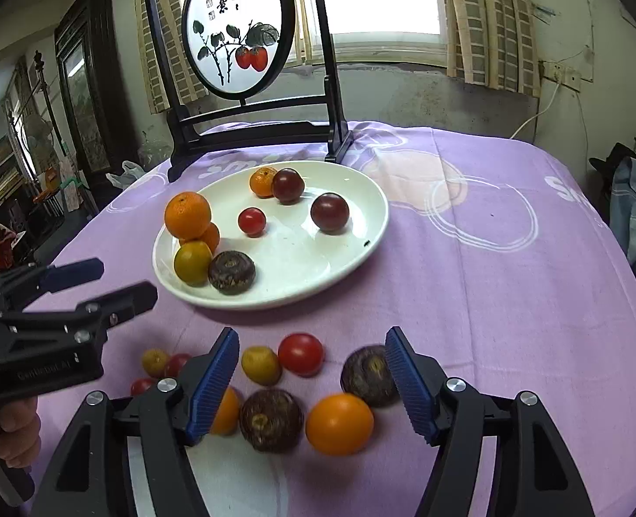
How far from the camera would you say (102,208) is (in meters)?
1.450

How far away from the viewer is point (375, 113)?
0.921m

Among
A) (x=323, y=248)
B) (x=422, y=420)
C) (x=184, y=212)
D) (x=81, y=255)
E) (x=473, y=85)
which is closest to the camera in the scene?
(x=422, y=420)

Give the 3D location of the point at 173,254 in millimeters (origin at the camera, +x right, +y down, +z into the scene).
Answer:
(-157, -4, 263)

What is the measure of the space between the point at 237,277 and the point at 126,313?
0.113 m

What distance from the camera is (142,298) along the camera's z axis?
0.127 meters

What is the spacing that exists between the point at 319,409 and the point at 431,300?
129 millimetres

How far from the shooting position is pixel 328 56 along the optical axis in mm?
322

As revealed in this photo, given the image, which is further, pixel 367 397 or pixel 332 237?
pixel 332 237

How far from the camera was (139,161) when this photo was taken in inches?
50.54

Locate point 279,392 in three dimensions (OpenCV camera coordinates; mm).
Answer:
(-23, 81, 147)

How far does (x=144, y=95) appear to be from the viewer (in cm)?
106.2

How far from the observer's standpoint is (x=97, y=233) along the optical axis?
1.192 ft

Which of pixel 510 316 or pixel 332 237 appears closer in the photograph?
pixel 510 316

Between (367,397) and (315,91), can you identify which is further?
(315,91)

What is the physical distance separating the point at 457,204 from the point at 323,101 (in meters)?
0.258

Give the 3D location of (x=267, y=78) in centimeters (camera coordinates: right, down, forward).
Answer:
(-7.6, -27.9, 34.6)

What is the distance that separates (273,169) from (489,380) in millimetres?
335

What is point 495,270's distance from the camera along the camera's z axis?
212 mm

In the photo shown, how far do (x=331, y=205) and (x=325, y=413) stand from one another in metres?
0.188

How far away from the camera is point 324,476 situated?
122mm

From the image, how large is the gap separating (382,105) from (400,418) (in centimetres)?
103.0

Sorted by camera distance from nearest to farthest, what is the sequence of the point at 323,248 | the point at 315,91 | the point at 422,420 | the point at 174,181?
1. the point at 422,420
2. the point at 323,248
3. the point at 174,181
4. the point at 315,91
